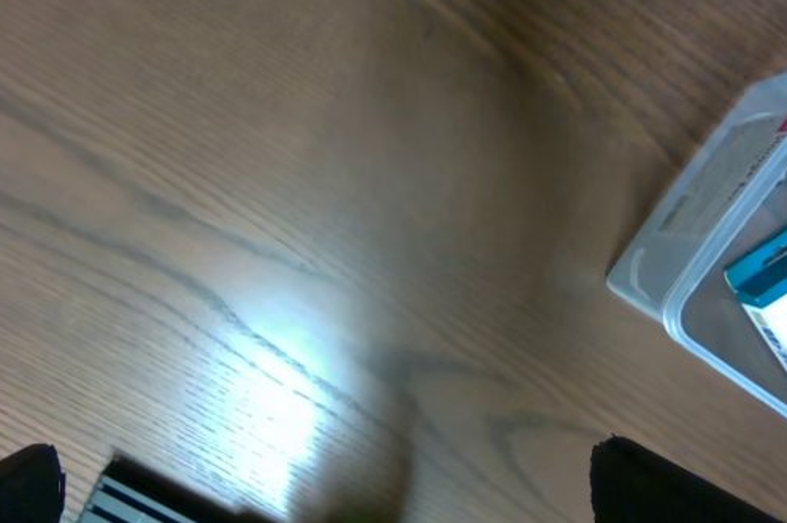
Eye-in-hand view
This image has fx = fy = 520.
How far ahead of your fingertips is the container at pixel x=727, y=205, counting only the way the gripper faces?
About 184 millimeters.
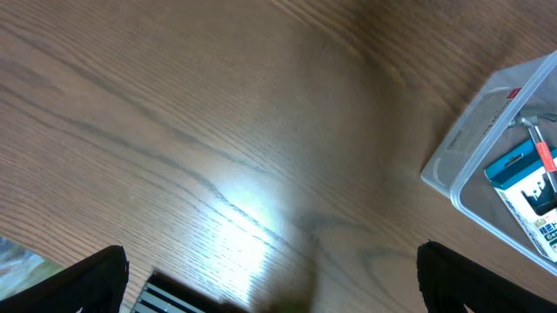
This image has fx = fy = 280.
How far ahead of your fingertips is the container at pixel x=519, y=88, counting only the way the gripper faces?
About 203 millimeters.
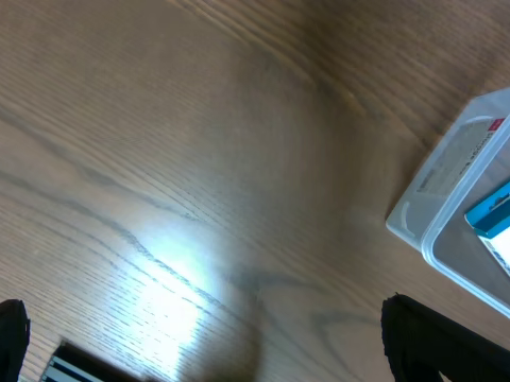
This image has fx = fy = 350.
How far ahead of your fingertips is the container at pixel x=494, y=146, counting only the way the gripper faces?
About 177 millimeters.
